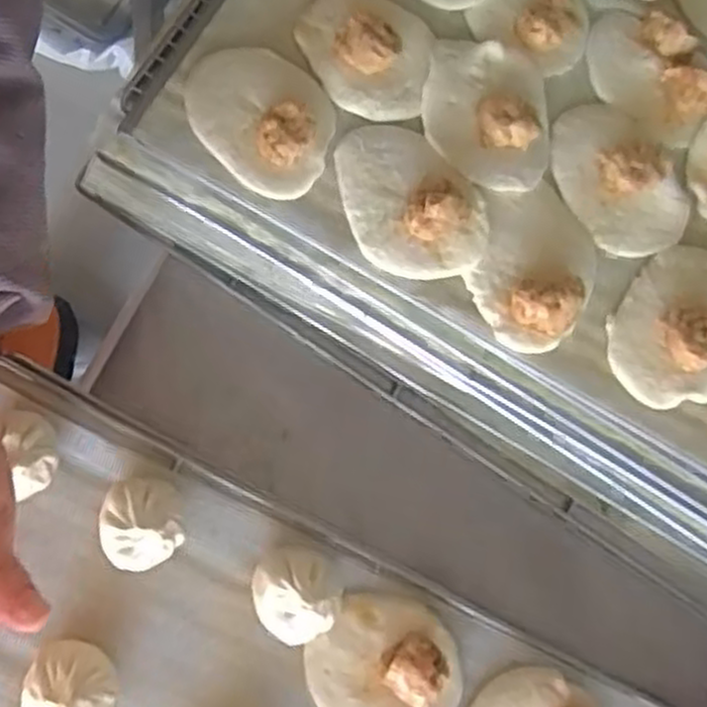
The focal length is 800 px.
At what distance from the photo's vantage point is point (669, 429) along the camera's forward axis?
54.2 cm

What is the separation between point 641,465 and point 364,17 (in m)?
0.34

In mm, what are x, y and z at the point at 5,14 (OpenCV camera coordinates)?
(-152, -147, 313)

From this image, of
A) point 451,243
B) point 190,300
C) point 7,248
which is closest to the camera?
point 7,248

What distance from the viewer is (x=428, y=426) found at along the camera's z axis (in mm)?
652

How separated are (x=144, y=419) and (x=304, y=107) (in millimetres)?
261

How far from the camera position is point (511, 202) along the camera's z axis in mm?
531

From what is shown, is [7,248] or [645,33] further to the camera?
[645,33]

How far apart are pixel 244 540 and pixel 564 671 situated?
21.9 centimetres

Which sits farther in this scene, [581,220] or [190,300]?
[190,300]

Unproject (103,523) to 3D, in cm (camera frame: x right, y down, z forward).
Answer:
(-15.5, 10.1, 50.4)

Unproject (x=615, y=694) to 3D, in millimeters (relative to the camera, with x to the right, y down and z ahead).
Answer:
(163, 211, 609)

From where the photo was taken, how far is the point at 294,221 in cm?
51.2

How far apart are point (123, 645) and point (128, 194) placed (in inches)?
11.44

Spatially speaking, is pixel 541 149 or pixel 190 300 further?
pixel 190 300

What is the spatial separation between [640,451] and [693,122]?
0.723 ft

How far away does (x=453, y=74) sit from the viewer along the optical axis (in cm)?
53.2

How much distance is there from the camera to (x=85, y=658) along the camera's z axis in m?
0.51

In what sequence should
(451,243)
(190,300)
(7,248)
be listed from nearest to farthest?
(7,248) < (451,243) < (190,300)

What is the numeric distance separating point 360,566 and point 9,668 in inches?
9.03

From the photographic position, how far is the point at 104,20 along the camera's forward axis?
140.3cm

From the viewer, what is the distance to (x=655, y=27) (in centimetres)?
55.4

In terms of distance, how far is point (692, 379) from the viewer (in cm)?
53.8
